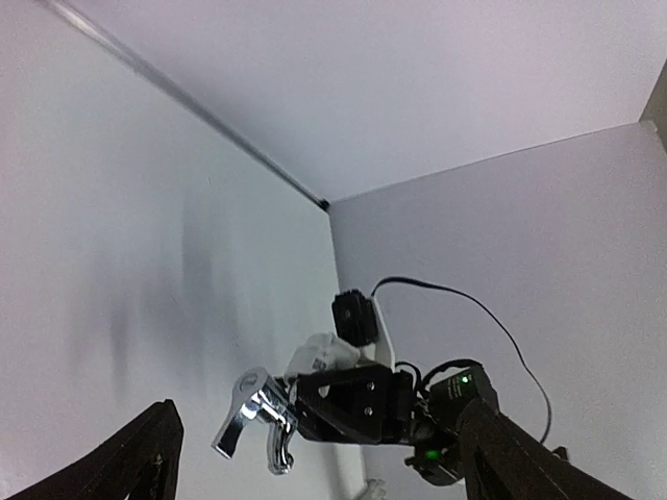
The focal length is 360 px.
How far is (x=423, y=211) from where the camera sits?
2.830ft

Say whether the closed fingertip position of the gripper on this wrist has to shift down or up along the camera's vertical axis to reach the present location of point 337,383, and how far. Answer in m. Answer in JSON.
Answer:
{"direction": "down", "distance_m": 0.054}

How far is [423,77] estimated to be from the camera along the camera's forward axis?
55.7cm

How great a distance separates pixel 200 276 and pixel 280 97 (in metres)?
0.334

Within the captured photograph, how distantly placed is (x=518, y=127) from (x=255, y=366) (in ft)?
2.422

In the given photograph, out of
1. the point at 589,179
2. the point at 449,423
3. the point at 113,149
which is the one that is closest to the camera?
the point at 449,423

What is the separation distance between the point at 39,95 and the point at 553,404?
3.334 ft

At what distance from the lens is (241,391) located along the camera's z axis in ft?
0.731

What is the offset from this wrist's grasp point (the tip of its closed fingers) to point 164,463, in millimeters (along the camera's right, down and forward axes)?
(-45, 10, -14)

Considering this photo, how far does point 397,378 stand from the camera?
0.896ft

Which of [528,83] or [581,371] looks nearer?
[528,83]

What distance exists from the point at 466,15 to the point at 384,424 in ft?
1.775

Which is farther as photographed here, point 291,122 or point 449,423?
point 291,122

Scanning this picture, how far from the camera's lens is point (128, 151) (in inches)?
13.67

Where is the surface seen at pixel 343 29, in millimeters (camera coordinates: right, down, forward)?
(27, -310, 451)

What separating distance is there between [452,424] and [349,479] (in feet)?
1.820

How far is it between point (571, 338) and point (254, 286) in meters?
0.695

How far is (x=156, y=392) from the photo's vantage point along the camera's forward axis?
1.032ft

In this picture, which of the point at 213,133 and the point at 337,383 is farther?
the point at 213,133

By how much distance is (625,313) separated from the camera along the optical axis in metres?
0.609

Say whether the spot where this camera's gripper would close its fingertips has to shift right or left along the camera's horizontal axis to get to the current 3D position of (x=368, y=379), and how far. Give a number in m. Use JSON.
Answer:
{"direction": "right", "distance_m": 0.034}

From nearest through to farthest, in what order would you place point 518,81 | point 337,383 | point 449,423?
1. point 337,383
2. point 449,423
3. point 518,81

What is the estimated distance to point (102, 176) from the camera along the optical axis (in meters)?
0.309

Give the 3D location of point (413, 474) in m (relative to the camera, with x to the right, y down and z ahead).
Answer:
(0.212, 0.553, 0.708)

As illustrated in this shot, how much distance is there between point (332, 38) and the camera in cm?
46.4

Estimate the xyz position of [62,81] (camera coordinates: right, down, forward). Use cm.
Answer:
(-26.4, -16.3, 26.3)

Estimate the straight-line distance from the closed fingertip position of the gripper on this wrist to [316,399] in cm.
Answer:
15.3
